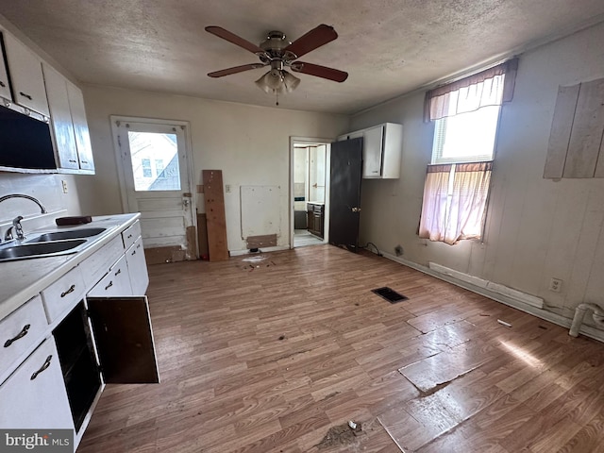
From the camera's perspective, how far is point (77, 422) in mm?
1193

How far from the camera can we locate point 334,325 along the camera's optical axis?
223 cm

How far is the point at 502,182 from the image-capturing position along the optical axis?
2.53 metres

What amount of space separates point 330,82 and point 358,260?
2.64m

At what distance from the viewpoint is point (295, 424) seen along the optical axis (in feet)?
4.39

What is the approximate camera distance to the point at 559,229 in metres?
2.20

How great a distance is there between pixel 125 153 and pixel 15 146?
2104 mm

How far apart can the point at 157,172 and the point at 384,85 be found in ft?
11.4

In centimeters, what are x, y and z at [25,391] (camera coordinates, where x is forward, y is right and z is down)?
(84, -96, 57)

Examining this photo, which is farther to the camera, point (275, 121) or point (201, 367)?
point (275, 121)

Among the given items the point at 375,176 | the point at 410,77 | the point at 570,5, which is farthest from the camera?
the point at 375,176

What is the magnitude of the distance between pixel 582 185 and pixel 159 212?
4.86 m

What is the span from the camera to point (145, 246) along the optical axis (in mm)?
3732

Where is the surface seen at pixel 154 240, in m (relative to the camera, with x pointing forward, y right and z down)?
(3.78, -2.29, 0.21)

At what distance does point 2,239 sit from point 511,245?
4.31 metres

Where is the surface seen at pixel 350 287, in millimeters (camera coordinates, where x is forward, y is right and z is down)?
(3016, 603, 755)

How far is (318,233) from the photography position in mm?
5594

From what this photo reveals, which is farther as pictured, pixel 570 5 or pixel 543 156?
pixel 543 156

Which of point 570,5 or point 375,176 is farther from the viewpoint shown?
point 375,176

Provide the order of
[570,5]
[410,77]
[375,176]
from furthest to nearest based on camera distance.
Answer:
[375,176] → [410,77] → [570,5]

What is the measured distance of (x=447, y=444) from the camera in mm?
1237

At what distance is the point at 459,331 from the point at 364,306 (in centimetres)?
84

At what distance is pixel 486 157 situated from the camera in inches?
105
